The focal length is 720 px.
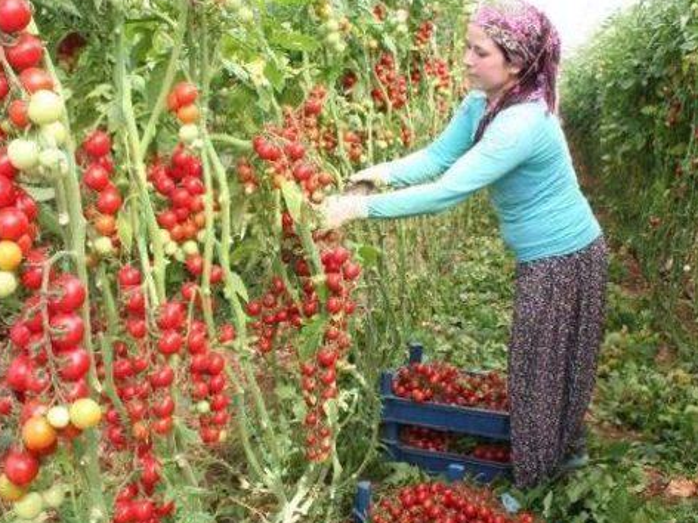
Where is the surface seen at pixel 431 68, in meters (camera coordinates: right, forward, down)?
(0.43, 3.84, -1.02)

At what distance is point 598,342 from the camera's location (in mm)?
2355

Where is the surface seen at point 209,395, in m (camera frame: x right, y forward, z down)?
(-0.27, 1.38, 0.26)

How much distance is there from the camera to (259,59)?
5.45ft

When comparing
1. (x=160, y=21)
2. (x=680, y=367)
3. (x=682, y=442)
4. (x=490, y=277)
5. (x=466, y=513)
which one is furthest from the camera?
(x=490, y=277)

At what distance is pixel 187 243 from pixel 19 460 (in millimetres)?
525

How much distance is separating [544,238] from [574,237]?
96mm

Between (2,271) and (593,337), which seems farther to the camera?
(593,337)

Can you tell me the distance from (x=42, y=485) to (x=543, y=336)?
153 cm

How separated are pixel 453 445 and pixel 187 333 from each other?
1574mm

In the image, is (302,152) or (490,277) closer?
(302,152)

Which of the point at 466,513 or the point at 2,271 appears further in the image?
the point at 466,513

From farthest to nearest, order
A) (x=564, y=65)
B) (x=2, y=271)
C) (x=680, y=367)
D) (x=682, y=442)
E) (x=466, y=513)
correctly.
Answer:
(x=564, y=65)
(x=680, y=367)
(x=682, y=442)
(x=466, y=513)
(x=2, y=271)

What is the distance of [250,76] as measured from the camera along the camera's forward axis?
1538 mm

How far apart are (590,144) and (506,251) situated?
281cm

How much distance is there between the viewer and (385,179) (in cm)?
226

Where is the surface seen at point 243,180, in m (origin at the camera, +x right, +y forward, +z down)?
(-0.22, 1.52, -0.17)

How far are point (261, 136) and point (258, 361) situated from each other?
5.16 ft

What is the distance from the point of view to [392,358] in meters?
3.00

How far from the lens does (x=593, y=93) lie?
7113mm

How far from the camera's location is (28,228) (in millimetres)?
893

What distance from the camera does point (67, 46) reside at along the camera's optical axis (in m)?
1.21

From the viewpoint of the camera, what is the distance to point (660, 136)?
13.3 feet
